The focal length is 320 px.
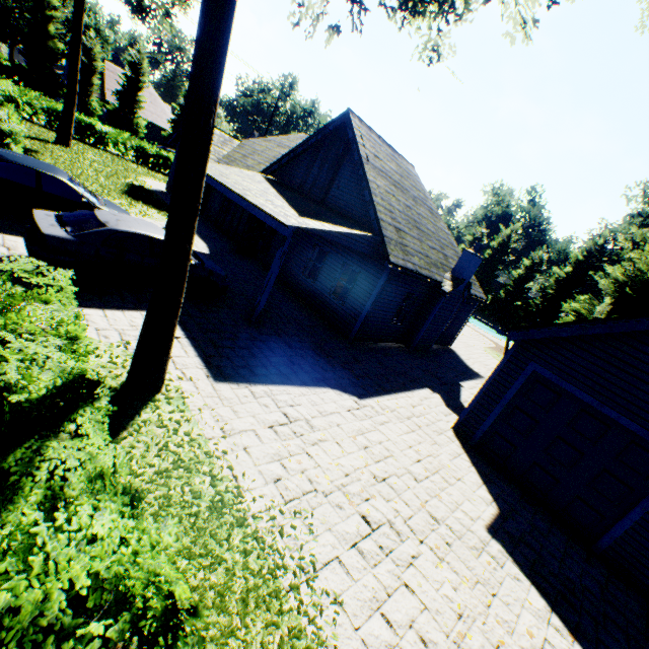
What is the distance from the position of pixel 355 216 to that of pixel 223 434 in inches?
400

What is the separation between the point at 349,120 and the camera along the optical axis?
1299 cm

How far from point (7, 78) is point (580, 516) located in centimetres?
5540

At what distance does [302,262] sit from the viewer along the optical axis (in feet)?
49.3

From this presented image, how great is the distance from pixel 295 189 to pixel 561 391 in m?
13.4

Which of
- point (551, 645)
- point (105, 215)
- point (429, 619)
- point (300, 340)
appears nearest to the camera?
point (429, 619)

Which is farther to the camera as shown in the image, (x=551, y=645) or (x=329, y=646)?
(x=551, y=645)

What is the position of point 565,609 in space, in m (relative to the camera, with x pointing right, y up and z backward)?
(4.20, -4.98, -5.66)

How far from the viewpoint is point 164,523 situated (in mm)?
2680

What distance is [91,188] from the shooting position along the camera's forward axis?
15.4 metres

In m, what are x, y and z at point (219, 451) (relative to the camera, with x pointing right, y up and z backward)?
(-1.73, -2.10, -5.34)

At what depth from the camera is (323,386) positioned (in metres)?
8.77

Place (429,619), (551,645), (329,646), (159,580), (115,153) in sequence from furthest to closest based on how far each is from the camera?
(115,153), (551,645), (429,619), (329,646), (159,580)

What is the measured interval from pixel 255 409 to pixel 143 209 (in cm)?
1465

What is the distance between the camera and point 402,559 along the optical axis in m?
5.09

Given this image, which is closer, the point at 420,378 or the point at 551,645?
the point at 551,645

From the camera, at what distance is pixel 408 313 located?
14.6 m

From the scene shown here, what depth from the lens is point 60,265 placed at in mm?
7176

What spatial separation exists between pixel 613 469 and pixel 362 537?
6551 millimetres

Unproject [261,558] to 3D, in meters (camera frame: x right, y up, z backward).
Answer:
(-0.81, -2.99, -4.14)

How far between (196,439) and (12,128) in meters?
15.4

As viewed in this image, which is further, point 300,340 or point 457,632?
point 300,340

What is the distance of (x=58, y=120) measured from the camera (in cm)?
2473
